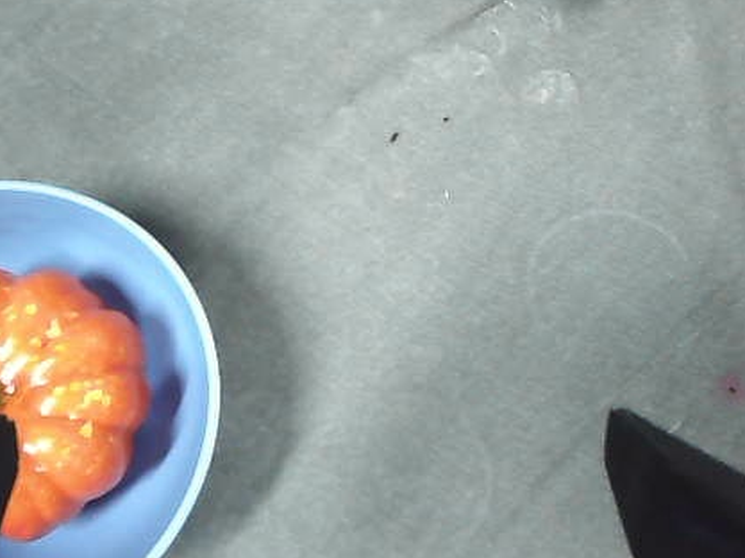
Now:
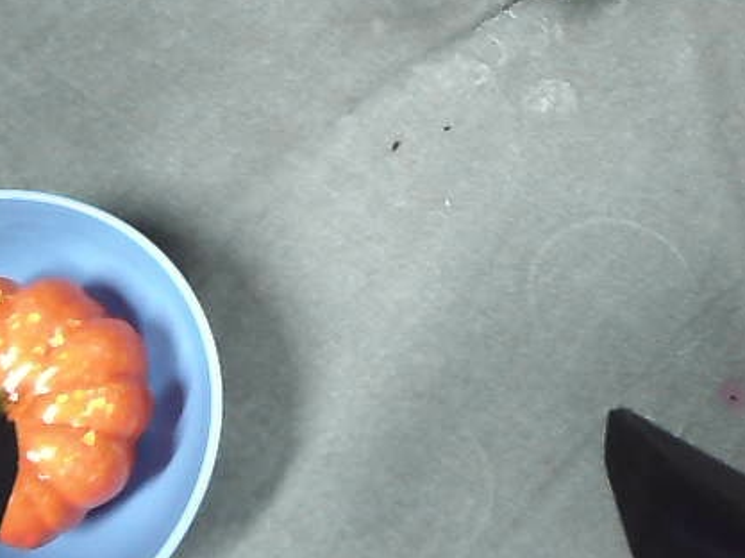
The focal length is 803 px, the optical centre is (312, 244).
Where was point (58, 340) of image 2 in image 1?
[54, 332]
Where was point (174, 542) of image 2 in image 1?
[171, 534]
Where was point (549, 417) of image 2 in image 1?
[548, 409]
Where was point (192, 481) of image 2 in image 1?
[189, 474]
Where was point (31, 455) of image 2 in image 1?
[28, 447]
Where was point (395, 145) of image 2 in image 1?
[394, 136]
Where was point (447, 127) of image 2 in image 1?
[446, 118]
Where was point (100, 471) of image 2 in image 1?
[98, 463]
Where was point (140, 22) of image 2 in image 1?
[137, 12]
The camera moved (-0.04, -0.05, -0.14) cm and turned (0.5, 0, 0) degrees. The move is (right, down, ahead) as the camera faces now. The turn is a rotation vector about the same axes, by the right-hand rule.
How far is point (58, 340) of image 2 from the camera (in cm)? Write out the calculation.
In image 1: (54, 332)
Lens distortion: small
Corrected for the turn = (54, 332) rotated by (-0.5, 0, 0) degrees = (54, 339)
Shift in x = 54 - 58 = -4 px, too small to triangulate
Estimated depth ≈ 24.0 cm
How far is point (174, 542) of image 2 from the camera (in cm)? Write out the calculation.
In image 1: (171, 534)
Lens distortion: small
Corrected for the turn = (171, 534) rotated by (-0.5, 0, 0) degrees = (171, 542)
Shift in x = 171 - 174 = -3 px, too small to triangulate
Estimated depth ≈ 23.1 cm
